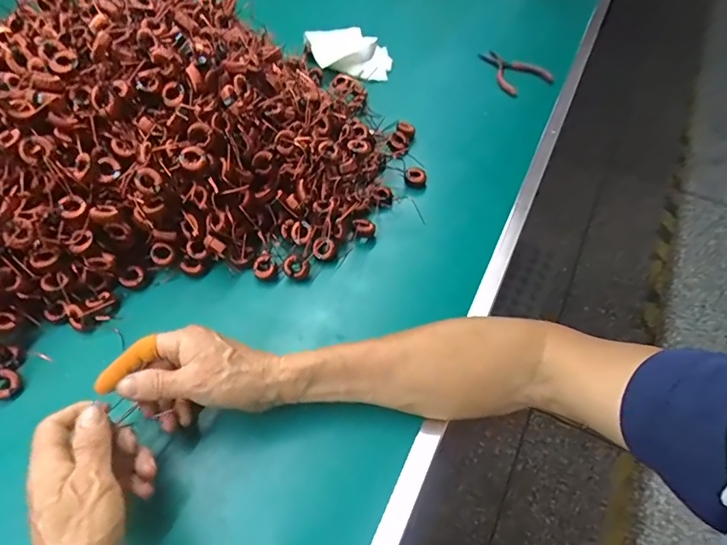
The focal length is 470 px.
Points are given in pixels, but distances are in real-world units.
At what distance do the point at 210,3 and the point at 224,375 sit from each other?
1.560 ft

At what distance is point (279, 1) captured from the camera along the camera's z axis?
1.176 m

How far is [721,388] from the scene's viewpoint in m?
0.286

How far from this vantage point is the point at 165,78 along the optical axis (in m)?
0.484

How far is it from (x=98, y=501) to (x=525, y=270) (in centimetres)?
117.8

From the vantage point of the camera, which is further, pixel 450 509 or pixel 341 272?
pixel 450 509

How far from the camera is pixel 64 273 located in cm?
45.9

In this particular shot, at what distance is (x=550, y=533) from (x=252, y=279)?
0.888 metres

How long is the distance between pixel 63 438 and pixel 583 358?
38.5 centimetres

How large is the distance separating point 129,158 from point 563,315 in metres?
1.212

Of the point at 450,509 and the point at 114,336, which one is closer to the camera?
the point at 114,336

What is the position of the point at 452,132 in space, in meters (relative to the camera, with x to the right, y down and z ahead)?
(0.154, -0.242, 0.832)

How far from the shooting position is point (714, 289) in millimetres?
1360

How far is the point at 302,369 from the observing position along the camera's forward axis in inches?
15.04

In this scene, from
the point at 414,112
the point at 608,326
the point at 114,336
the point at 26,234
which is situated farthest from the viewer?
the point at 608,326

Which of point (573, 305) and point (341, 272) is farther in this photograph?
point (573, 305)

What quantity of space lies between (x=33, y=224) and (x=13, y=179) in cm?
4.3

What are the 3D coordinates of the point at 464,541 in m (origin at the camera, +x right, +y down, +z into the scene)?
(0.205, 0.550, 0.951)

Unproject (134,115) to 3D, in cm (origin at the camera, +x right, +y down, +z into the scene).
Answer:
(-21.8, -14.9, 45.1)

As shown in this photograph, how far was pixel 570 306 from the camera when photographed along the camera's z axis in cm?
133.9

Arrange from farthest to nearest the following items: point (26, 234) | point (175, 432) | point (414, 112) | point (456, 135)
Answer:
1. point (414, 112)
2. point (456, 135)
3. point (26, 234)
4. point (175, 432)

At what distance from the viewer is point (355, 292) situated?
49.9 centimetres

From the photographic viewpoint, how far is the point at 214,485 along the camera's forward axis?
0.375 metres
